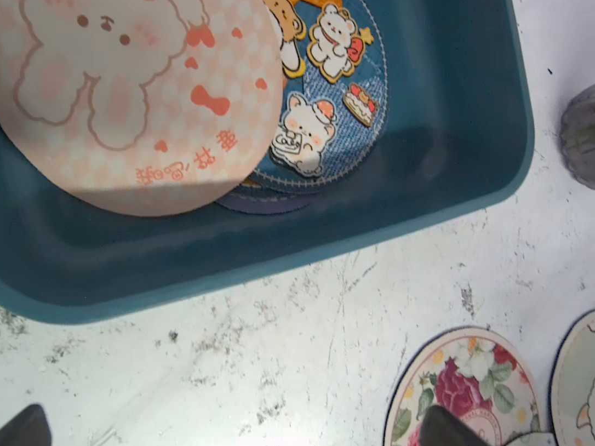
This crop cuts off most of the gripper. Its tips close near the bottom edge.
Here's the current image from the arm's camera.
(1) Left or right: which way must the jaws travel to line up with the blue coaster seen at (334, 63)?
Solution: right
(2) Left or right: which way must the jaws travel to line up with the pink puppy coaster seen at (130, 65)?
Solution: left
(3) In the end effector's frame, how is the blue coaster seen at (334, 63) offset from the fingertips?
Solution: right by 6.9 centimeters, up by 6.0 centimeters and forward by 23.3 centimeters
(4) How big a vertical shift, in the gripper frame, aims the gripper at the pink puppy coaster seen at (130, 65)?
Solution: up by 6.4 centimeters
